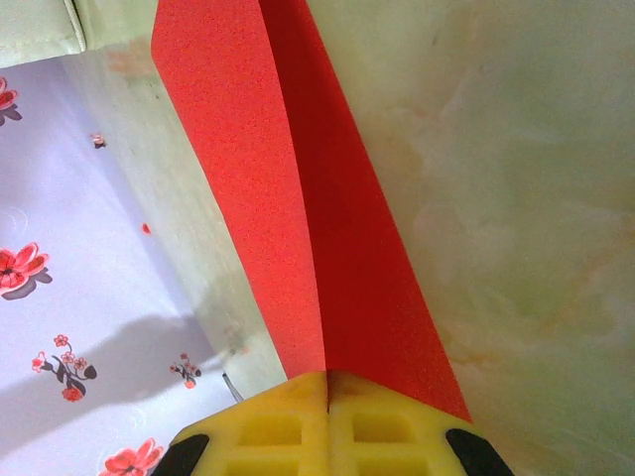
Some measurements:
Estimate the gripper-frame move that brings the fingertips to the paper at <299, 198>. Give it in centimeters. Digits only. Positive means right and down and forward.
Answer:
-0.7, -4.0, 2.4
